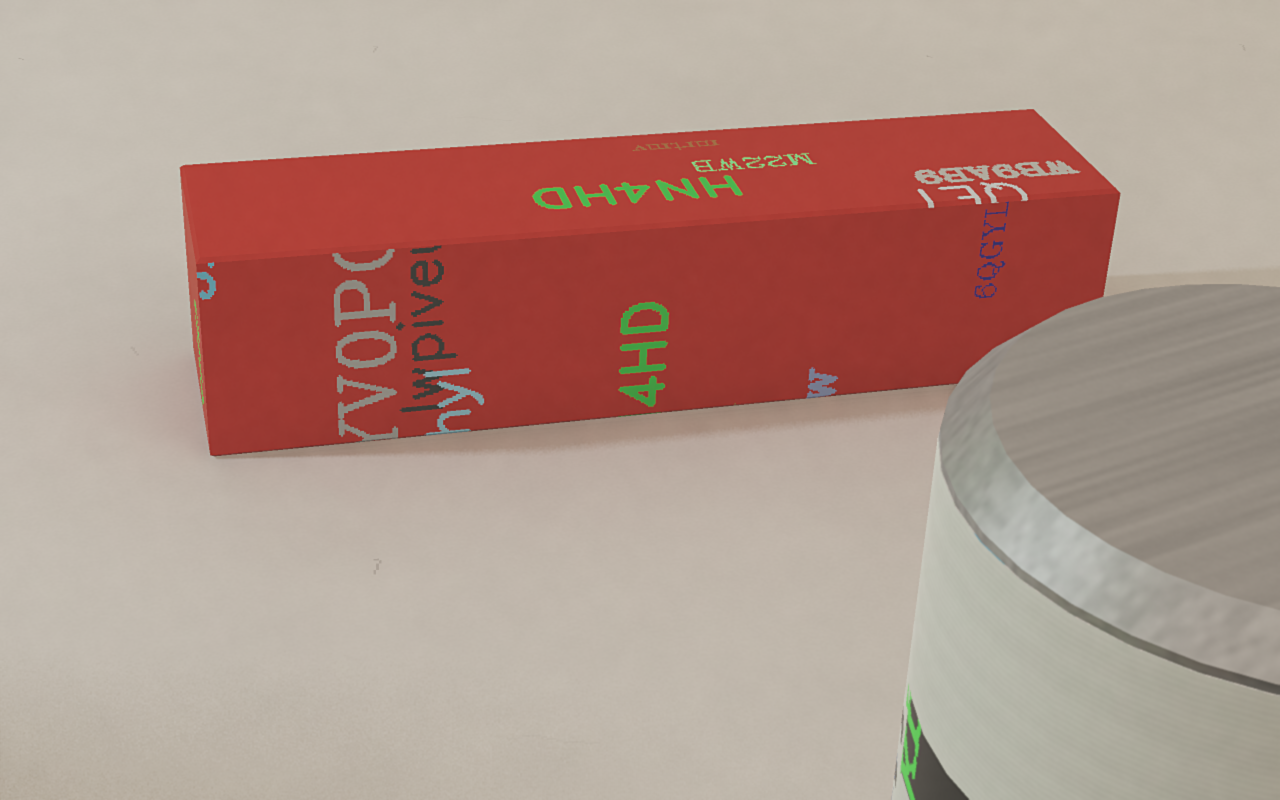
the spot at x=728, y=355 depth from viewpoint (mm): 423
the box at x=626, y=273 z distance from camera (mm): 408
less depth (the spot at x=83, y=291 vs the spot at x=1212, y=78): spot at x=83, y=291
the spot at x=125, y=391 vs the spot at x=356, y=769 closest: spot at x=356, y=769
the spot at x=813, y=665 depth (from camera) (mm): 358
camera depth of the spot at x=498, y=695 (mm): 348
